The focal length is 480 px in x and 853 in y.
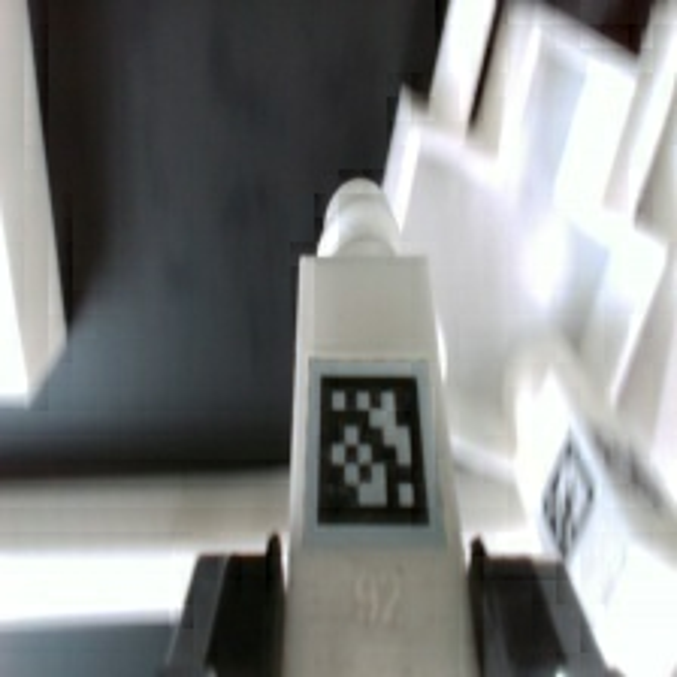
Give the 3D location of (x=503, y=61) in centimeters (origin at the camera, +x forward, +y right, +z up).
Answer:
(18.0, 6.0, 5.7)

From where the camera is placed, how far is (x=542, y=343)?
0.212 meters

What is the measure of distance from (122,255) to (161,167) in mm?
29

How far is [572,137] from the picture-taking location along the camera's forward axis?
19.1cm

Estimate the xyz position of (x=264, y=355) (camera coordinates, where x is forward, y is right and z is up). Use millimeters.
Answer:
(216, -36, -6)

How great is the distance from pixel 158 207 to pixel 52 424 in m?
0.083

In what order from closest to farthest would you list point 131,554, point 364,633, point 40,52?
point 364,633 < point 40,52 < point 131,554

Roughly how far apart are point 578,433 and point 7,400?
23.9 cm

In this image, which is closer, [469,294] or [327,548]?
[327,548]

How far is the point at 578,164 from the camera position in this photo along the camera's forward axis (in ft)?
0.610

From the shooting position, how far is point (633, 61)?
18.7 centimetres

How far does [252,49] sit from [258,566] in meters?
0.138

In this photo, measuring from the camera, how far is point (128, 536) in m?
0.211

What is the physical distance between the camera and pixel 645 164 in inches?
7.13

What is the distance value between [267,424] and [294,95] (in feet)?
0.286

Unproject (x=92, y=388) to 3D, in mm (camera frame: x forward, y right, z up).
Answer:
(218, -114, -14)

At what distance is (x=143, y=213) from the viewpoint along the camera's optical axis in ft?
0.651

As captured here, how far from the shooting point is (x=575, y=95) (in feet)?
0.620

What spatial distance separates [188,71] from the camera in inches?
7.29

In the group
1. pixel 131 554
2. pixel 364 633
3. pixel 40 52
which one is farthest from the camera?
pixel 131 554

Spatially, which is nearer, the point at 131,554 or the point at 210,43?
the point at 210,43

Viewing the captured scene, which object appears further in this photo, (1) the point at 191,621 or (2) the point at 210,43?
(2) the point at 210,43

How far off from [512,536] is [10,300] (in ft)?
0.681
